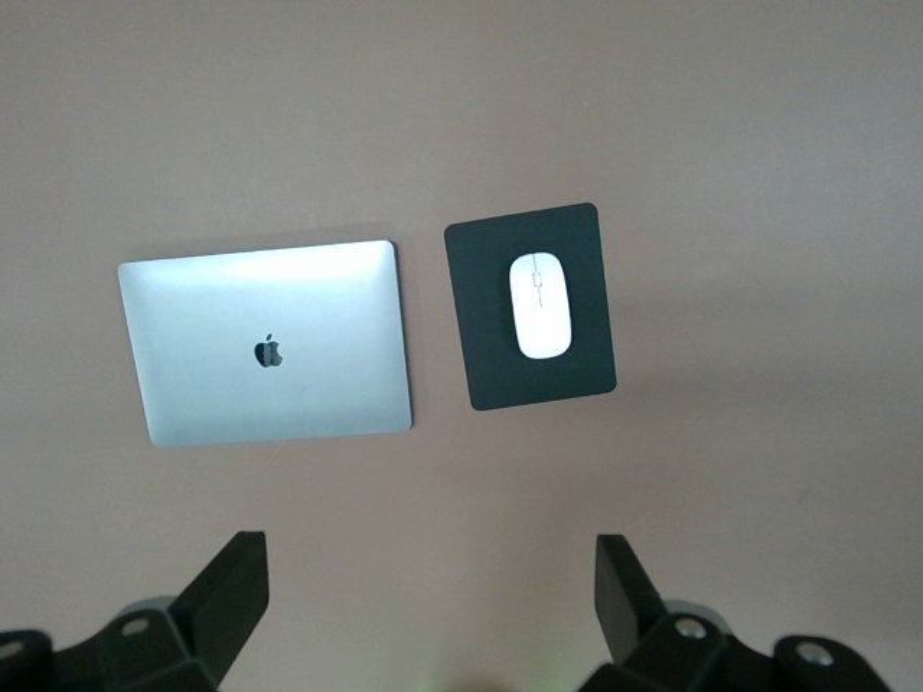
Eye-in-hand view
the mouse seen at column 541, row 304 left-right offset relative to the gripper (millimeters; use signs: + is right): +88
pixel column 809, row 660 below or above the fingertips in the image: below
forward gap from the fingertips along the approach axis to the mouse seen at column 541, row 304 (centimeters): 43
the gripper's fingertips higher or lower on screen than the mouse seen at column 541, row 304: lower
